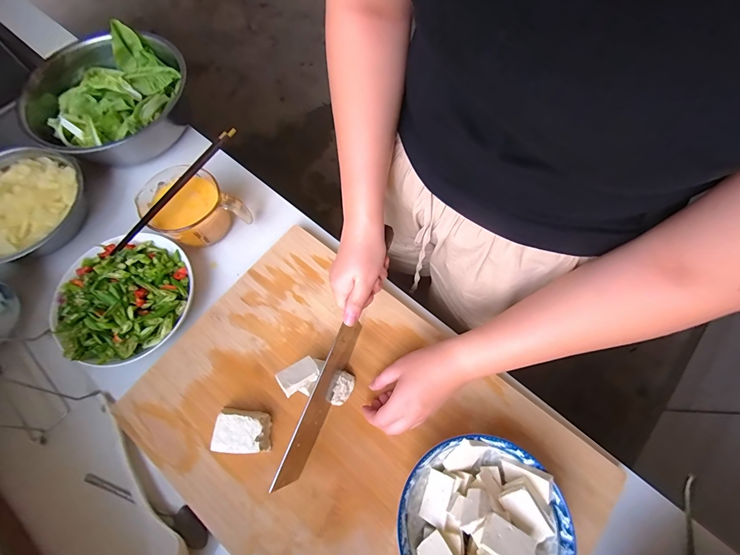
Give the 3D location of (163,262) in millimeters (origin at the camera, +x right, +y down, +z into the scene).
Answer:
(-313, -23, 500)

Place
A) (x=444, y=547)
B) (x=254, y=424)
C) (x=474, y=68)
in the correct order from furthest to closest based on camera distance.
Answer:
(x=254, y=424) → (x=444, y=547) → (x=474, y=68)

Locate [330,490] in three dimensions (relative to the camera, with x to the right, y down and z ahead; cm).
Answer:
(-4.9, 26.1, 40.5)

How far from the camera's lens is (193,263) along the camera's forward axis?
527 mm

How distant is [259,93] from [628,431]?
2.019 meters

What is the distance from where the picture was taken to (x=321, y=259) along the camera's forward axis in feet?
1.696

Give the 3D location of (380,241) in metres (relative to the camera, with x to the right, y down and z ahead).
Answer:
(0.011, -0.041, 0.372)

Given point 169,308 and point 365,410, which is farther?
point 169,308

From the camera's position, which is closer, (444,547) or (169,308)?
(444,547)

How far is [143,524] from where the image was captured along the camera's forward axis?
0.405 meters

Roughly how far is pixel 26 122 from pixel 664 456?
155.8cm

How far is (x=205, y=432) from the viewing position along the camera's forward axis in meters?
0.426

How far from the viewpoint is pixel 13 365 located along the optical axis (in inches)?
18.13

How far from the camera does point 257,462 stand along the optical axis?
0.415 m

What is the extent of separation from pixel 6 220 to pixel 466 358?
701 millimetres

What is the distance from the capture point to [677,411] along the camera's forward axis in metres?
0.917

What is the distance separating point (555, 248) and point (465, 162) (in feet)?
0.418

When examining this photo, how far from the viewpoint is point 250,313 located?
19.11 inches

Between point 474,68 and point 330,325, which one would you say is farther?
point 330,325

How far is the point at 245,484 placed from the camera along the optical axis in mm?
406

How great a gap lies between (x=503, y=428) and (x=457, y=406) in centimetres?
6.1

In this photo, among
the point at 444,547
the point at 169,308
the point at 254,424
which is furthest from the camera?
the point at 169,308

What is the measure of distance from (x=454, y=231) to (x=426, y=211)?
0.039 metres
